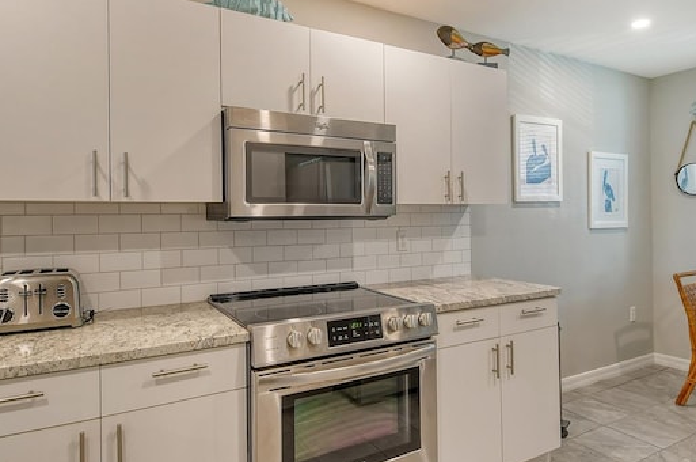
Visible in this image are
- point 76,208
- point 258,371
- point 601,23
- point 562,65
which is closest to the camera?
point 258,371

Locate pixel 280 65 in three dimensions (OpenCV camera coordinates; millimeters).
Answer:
(-312, -764, 2177)

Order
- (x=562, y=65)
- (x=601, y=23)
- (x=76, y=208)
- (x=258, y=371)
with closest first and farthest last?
(x=258, y=371)
(x=76, y=208)
(x=601, y=23)
(x=562, y=65)

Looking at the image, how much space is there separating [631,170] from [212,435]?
4.12 metres

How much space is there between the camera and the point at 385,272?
2870mm

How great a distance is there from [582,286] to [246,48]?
10.5ft

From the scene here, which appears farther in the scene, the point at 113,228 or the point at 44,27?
the point at 113,228

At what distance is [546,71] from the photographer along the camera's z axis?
359 centimetres

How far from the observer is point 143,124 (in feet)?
6.28

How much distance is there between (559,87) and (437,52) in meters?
1.25

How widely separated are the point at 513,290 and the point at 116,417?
194 cm

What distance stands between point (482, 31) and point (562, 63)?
35.3 inches

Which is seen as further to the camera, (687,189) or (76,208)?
(687,189)

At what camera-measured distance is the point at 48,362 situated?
4.78 feet

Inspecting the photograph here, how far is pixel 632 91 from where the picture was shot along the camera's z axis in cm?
417

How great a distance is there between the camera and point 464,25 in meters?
3.12

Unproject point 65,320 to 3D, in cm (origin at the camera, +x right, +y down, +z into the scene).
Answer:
(-106, 33, 181)

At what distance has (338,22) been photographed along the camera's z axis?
2.72m

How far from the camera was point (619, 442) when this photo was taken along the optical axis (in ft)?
9.35

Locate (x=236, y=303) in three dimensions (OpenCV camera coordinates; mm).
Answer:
(-520, 340, 2236)

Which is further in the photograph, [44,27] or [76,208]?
[76,208]

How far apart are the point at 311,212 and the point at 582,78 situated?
9.56 feet

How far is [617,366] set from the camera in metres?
4.03
